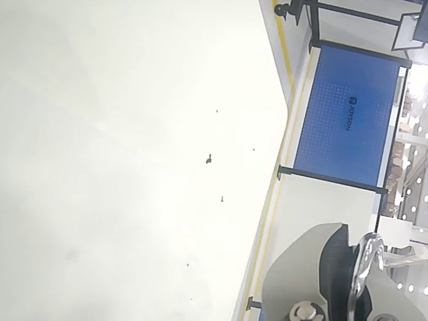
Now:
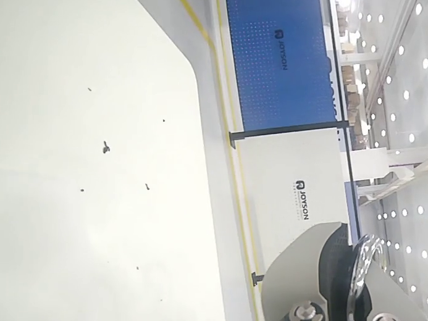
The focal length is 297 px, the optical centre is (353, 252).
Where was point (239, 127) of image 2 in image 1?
[290, 164]
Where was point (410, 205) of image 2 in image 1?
[418, 283]
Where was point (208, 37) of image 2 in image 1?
[293, 82]
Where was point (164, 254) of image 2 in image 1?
[205, 257]
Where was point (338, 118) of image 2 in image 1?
[379, 185]
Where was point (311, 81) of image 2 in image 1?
[366, 146]
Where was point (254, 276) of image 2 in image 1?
[250, 301]
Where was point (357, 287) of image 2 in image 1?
moved
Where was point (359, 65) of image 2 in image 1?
[410, 145]
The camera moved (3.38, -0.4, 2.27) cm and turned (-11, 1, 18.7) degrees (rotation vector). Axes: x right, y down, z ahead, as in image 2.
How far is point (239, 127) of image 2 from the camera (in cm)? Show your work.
Match in image 1: (290, 164)
Lens distortion: small
Without the rotation = (290, 164) rotated by (11, -1, -18.7) degrees = (243, 127)
Shift in x = 243 - 239 = 4 px, too small to triangulate
Depth ~ 281.2 cm
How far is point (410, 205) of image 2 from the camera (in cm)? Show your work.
Match in image 1: (418, 283)
Lens distortion: small
Without the rotation = (418, 283) rotated by (11, -1, -18.7) degrees = (410, 205)
Shift in x = 410 - 410 = 0 px, too small to triangulate
Depth ~ 693.3 cm
